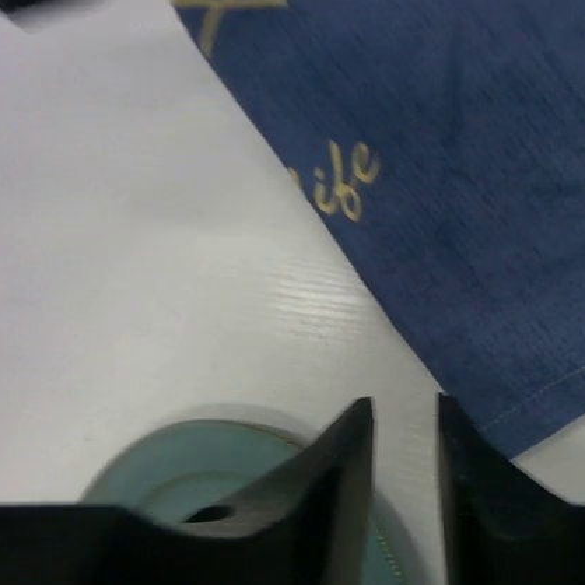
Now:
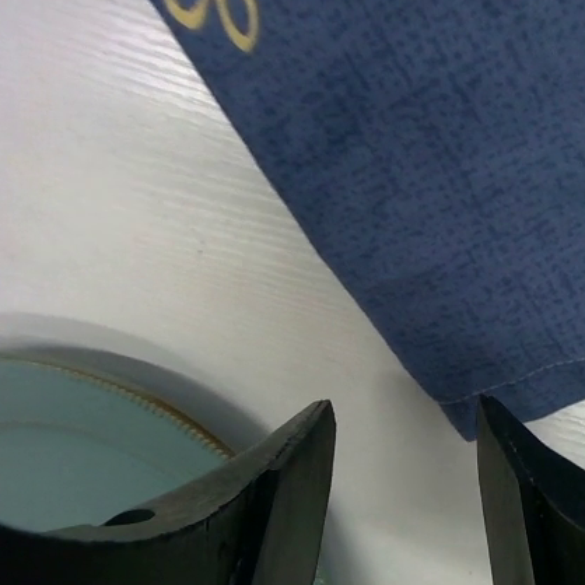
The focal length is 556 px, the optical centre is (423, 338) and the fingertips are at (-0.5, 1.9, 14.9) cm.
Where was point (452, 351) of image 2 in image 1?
[479, 381]
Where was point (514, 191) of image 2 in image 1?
[500, 273]
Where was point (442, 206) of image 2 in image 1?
[461, 287]
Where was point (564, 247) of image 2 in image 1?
[538, 304]
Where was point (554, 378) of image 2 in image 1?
[552, 397]
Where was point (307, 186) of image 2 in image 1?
[386, 290]
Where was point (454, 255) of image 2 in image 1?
[472, 316]
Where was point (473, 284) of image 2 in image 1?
[485, 333]
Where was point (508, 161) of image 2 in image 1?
[495, 257]
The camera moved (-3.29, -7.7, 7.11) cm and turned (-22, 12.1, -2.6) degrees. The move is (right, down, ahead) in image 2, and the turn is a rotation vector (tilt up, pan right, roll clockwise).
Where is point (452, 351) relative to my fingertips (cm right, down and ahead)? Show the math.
Match in image 1: (479, 381)
Lens distortion: small
Corrected for the turn = (479, 381) rotated by (22, -12.1, 2.6) degrees = (363, 161)
Disparity in y = 161 - 351 = -190 px
Pixels from centre = 161 - 338 = -177 px
Depth = (focal length * move down - pixels from centre * move ahead) / disparity = (556 * (-7.7) - (-177) * 7.11) / (-190) = (-4281.2 - (-1258.47)) / (-190) = -3022.73 / (-190) = 15.9 cm
Right of the camera = (x - centre x) * depth / focal length = (452 - 423) * 15.9 / 556 = 0.8 cm
Down from the camera = (y - centre y) * depth / focal length = (351 - 338) * 15.9 / 556 = 0.4 cm
From the fingertips = (right, down, depth) - fingertips = (0.8, 0.4, 15.9) - (-0.5, 1.9, 14.9) = (1.3, -1.5, 1.0) cm
Would the fingertips close on that exact spot? no
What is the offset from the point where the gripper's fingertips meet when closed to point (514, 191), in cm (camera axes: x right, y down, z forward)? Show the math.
Match in image 1: (500, 273)
Lens distortion: small
Corrected for the turn = (500, 273) rotated by (22, -12.1, 2.6) degrees = (391, 36)
Disparity in y = 36 - 191 = -155 px
Pixels from centre = 36 - 338 = -302 px
Depth = (focal length * move down - pixels from centre * move ahead) / disparity = (556 * (-7.7) - (-302) * 7.11) / (-155) = (-4281.2 - (-2147.22)) / (-155) = -2133.98 / (-155) = 13.8 cm
Right of the camera = (x - centre x) * depth / focal length = (514 - 423) * 13.8 / 556 = 2.3 cm
Down from the camera = (y - centre y) * depth / focal length = (191 - 338) * 13.8 / 556 = -3.6 cm
From the fingertips = (right, down, depth) - fingertips = (2.3, -3.6, 13.8) - (-0.5, 1.9, 14.9) = (2.8, -5.5, -1.1) cm
Would the fingertips close on that exact spot? no
